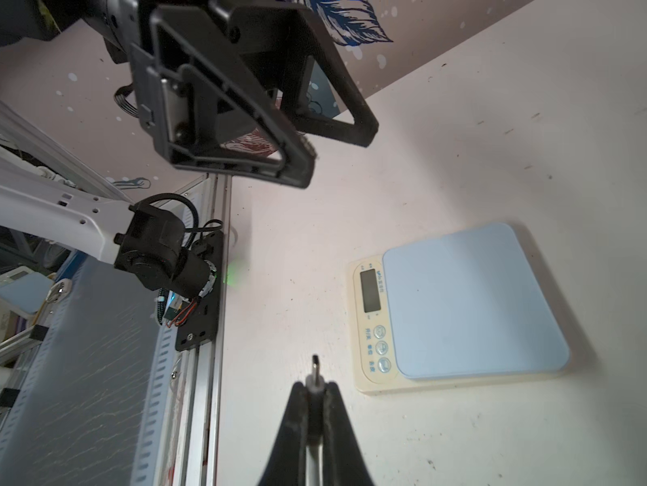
What's the distance from my viewpoint to the scale at (469, 303) (cm)? Answer in a sentence. The camera is 24.7 cm from the scale at (469, 303).
If you measured from the camera, how much farther would the spot at pixel (523, 55) be than the spot at pixel (622, 211) (cm)? Answer in a sentence. The spot at pixel (523, 55) is 15.3 cm farther back.
Range to the spot at pixel (46, 128) (cm)? Answer in a sentence. The spot at pixel (46, 128) sits about 53.6 cm away.
From the camera, how far is the spot at pixel (337, 263) (cm)? Answer in a sentence. The spot at pixel (337, 263) sits about 36.8 cm away.
What depth does the camera see the spot at pixel (451, 465) at (cm)? Answer in a sentence. It's roughly 22.5 cm from the lens.
Compared with the spot at pixel (220, 466), is the spot at pixel (12, 139) farther from the camera? Yes
What's the spatial distance between the spot at pixel (622, 211) and the spot at pixel (451, 465) (cm)? Answer in a sentence. It's about 26.6 cm.
